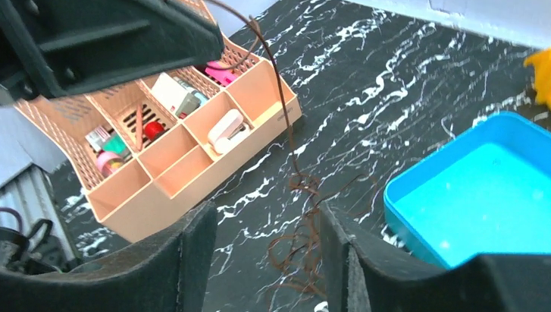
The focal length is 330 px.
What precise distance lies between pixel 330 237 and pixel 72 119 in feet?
2.164

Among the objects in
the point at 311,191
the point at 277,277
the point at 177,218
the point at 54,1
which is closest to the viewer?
the point at 54,1

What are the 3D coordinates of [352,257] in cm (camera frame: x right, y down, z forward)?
(2.0, 2.7, 8.5)

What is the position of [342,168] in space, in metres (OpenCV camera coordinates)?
(0.094, 0.017, 0.460)

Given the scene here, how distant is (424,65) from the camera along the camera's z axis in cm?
53.5

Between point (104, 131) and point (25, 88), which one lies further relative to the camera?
point (104, 131)

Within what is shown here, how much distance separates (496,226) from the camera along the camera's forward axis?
0.350 m

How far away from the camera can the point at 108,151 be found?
574mm

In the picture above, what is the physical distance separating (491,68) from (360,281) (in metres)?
0.541

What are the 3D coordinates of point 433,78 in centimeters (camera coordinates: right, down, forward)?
(24.8, -12.1, 51.3)

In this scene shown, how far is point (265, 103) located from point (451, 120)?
28.7 centimetres

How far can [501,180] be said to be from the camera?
1.244 feet

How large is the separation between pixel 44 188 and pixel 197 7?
449mm

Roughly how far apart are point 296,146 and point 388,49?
0.255 meters

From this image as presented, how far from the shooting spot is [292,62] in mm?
645

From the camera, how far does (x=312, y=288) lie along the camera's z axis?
0.369m

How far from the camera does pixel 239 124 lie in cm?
49.9

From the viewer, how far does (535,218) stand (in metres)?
0.343

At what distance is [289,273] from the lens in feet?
1.273

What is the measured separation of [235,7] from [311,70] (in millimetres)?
295

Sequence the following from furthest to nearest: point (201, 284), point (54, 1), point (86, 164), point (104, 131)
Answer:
point (104, 131) → point (86, 164) → point (54, 1) → point (201, 284)

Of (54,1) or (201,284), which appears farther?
(54,1)

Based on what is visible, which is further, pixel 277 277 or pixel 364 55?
pixel 364 55
